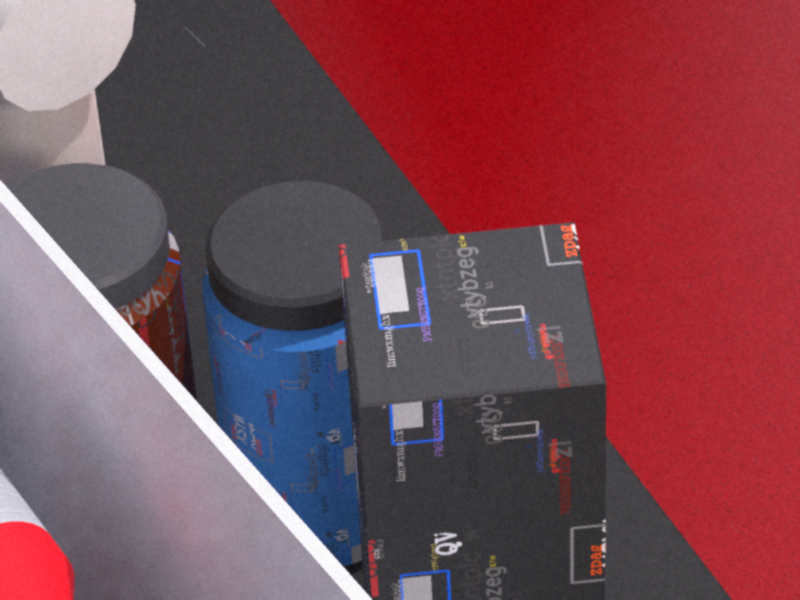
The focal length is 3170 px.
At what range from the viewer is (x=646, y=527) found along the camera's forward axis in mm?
1132

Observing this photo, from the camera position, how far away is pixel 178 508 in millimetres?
919

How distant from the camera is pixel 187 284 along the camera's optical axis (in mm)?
1230

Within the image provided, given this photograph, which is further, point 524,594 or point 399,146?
point 399,146

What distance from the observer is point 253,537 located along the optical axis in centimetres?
87.1

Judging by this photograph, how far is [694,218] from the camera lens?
2.204m

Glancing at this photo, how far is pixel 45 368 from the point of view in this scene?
97.4 cm

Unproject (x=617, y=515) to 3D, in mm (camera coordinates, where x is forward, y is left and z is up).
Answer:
(1136, -78, -77)

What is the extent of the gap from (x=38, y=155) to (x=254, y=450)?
0.418ft

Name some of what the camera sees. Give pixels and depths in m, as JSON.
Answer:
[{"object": "jar", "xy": [289, 346], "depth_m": 1.039}]

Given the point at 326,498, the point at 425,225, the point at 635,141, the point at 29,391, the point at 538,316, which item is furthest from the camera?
the point at 635,141

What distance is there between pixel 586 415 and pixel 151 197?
189mm

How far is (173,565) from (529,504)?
0.354 ft

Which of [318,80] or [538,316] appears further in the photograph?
[318,80]

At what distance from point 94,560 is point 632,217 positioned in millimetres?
1224

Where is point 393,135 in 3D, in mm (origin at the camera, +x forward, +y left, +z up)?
(2279, 5, 118)

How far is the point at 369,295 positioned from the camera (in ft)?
3.092

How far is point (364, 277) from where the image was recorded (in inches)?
37.32
